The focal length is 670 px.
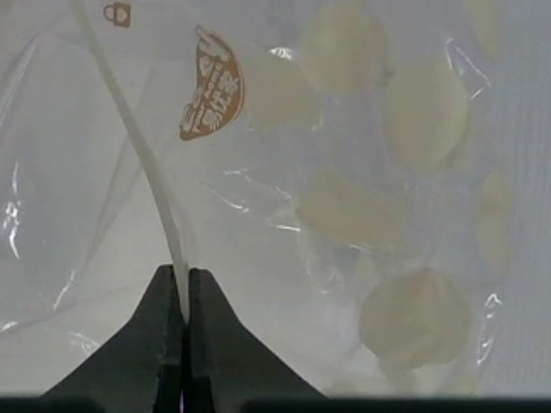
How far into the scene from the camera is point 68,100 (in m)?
0.344

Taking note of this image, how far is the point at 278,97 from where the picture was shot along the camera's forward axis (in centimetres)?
32.9

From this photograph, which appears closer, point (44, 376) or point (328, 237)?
point (328, 237)

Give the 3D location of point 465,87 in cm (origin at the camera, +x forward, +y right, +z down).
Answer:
(32.2, 8.8, -5.6)

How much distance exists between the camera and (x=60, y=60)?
34.0 centimetres

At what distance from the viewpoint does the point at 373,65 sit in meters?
0.324

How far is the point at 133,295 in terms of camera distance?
0.360 m

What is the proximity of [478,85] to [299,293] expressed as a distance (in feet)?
0.441

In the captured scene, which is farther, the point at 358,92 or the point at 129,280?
the point at 129,280

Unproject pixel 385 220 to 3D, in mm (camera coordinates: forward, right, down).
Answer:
(336, 53, 7)

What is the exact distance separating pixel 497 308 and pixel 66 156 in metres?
0.235

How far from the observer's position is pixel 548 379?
35.1 centimetres

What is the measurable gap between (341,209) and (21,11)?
0.197 m

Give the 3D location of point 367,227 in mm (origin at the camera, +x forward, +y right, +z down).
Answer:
(337, 44, 10)

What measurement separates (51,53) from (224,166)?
110 millimetres

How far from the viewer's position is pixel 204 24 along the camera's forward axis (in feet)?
1.080

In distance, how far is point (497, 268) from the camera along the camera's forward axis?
339 mm

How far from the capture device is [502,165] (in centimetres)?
32.9

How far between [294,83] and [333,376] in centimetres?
15.5

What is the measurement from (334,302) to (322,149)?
80mm

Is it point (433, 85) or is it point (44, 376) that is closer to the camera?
point (433, 85)
